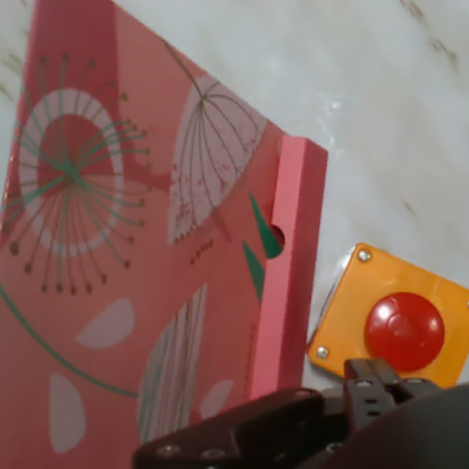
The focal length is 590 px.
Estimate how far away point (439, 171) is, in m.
0.40
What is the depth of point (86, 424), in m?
0.23
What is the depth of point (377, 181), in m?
0.40
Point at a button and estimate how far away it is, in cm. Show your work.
Pixel: (405, 325)
Opposite edges: (373, 310), (439, 352)
Span in the image = √((439 - 373)² + (352 - 310)²) = 78 px
Physical span ≈ 3.9 cm
Depth = focal length · physical span / span in the image = 590 · 3.9 / 78 = 29.5 cm
